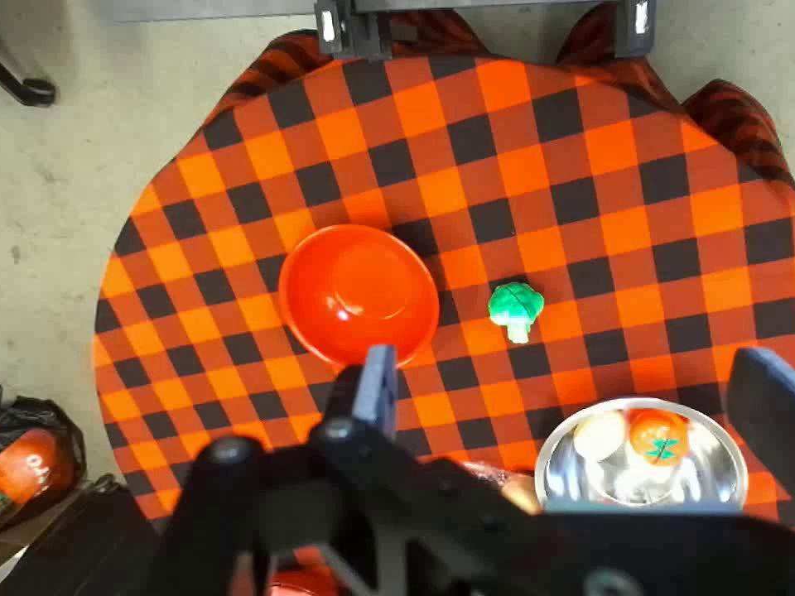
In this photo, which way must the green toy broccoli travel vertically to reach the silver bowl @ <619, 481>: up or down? down
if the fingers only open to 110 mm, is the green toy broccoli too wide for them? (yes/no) No
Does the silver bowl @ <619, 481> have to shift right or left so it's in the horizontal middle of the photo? left
